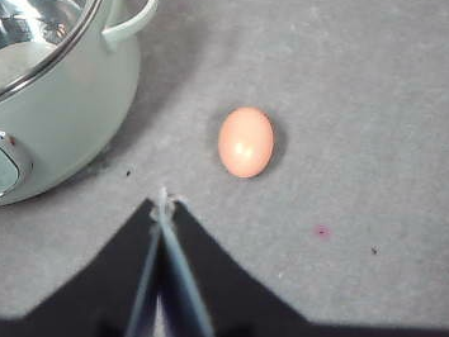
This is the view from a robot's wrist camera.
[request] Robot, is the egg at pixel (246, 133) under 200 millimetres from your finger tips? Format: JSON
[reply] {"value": false}
